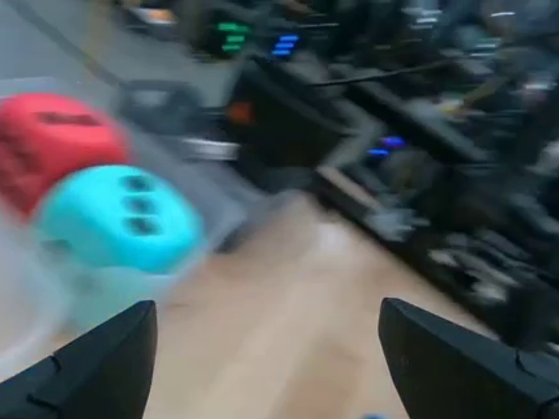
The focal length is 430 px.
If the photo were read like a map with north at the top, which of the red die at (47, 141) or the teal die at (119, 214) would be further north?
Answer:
the red die
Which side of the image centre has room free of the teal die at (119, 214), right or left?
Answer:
right
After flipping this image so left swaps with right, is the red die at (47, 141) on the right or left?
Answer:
right
